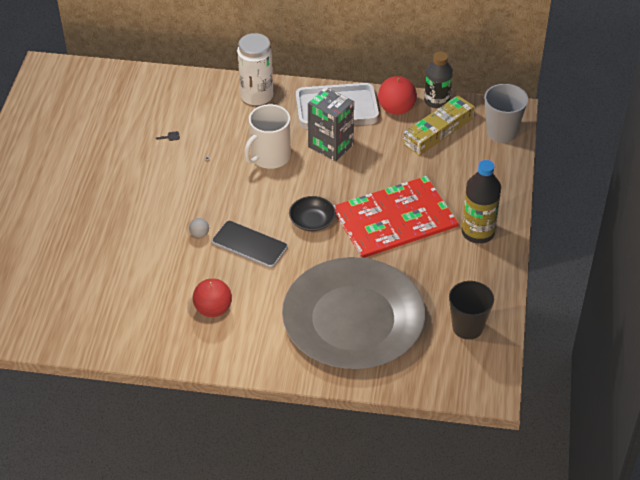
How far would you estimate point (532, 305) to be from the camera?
12.075 feet

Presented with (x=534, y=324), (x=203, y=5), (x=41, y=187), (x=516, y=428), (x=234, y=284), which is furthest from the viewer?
(x=534, y=324)

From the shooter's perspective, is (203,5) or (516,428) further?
(203,5)

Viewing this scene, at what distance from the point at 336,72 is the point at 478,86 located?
0.35 m

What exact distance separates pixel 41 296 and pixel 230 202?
0.43 metres

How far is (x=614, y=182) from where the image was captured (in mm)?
2999

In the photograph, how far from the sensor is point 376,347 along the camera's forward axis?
8.062 feet

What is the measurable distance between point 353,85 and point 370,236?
43.9 cm

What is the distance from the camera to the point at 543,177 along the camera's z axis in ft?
13.16

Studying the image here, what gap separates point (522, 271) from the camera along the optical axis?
8.485ft

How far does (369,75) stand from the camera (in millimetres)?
3270

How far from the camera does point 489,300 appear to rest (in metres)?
2.45

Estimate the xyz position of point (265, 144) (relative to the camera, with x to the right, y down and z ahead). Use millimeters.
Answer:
(-111, -195, 2727)

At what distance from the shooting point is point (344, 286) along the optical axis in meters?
2.56

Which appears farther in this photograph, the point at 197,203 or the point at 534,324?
the point at 534,324

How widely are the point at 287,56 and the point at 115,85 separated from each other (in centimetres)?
49.7

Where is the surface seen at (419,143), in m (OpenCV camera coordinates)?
(0.207, -0.201, 2.775)
